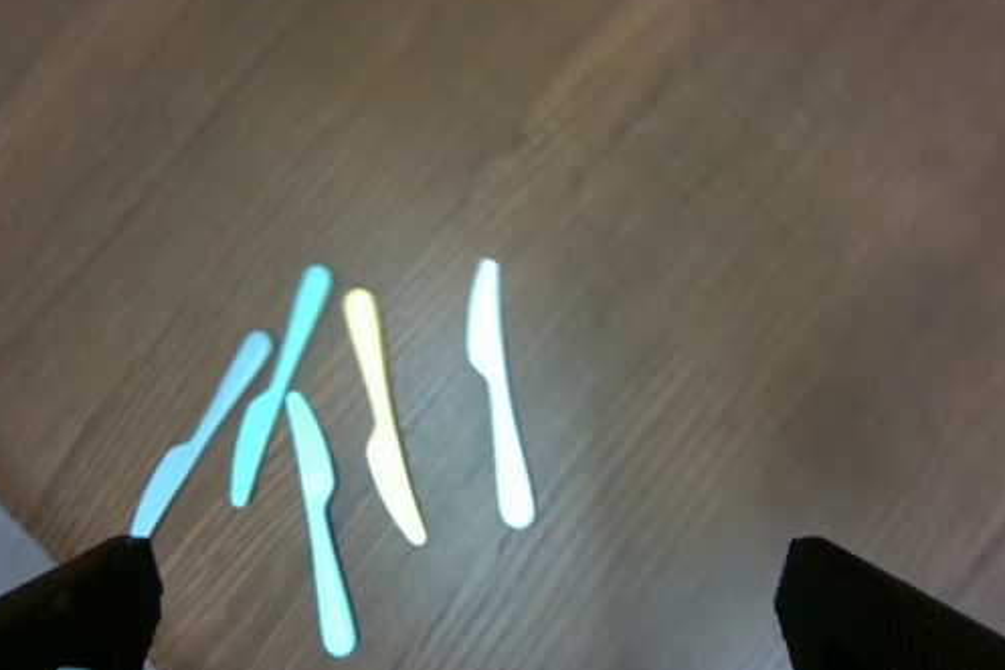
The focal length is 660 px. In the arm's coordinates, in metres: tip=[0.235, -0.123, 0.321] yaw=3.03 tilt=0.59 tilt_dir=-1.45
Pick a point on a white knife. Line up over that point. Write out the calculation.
White knife: at (488, 357)
Where the gripper would land: (538, 463)
Error right in the picture ≈ -0.032 m
Error up in the picture ≈ 0.069 m
Picture right, in the arm's axes = (cos(yaw), sin(yaw)) = (cos(3.03), sin(3.03)) = (-0.994, 0.111)
Picture up, in the arm's axes = (-sin(yaw), cos(yaw)) = (-0.111, -0.994)
Move = error right · picture right + error up · picture up = -0.032 · (-0.994, 0.111) + 0.069 · (-0.111, -0.994) = (0.024, -0.072) m
Target = tip + move = (0.235, -0.123) + (0.024, -0.072) = (0.259, -0.195) m
Length of the move = √(0.024² + (-0.072)²) = 0.076 m
Lined up before the move (within 0.02 m)? 0.076 ≥ 0.02, so no
